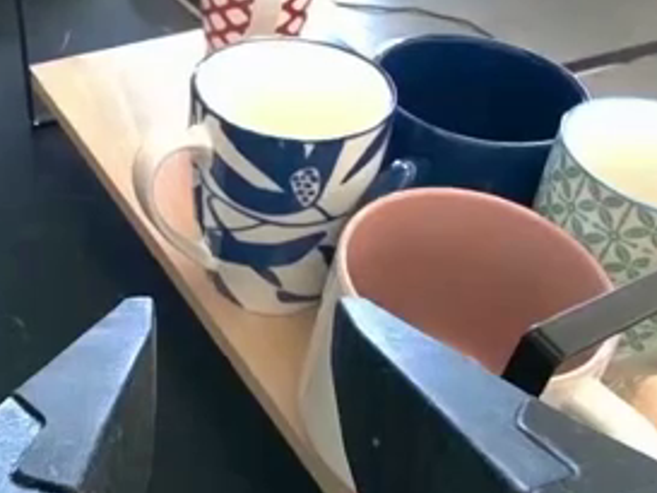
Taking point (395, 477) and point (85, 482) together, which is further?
point (395, 477)

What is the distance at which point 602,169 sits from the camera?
0.304 meters

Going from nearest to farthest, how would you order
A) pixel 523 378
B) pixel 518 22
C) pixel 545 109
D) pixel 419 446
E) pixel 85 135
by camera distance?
pixel 419 446 < pixel 523 378 < pixel 545 109 < pixel 85 135 < pixel 518 22

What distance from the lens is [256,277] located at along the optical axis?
13.46 inches

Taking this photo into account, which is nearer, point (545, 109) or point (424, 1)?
point (545, 109)

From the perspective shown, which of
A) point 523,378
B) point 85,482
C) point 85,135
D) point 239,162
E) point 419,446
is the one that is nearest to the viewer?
point 85,482

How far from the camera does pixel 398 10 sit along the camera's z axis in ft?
8.581

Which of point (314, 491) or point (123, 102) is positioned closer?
point (314, 491)

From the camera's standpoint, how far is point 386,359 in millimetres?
93

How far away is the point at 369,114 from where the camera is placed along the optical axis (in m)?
0.309

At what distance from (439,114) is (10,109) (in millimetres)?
312

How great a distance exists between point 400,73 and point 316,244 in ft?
0.396

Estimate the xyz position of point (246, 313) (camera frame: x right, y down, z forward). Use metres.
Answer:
(-0.039, 0.031, 0.360)

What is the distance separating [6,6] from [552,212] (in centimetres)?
54.3

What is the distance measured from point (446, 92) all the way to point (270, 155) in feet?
0.514

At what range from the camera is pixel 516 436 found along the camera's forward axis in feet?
0.242

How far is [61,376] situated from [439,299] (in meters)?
0.248

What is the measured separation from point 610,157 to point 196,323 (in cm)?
21.6

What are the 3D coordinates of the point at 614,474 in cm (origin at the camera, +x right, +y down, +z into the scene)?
(2.2, 1.8, 6.8)

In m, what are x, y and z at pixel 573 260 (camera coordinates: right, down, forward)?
(0.082, 0.004, 0.289)

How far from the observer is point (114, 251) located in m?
0.447

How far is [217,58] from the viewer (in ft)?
1.068

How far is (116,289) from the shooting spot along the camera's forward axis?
0.424 meters
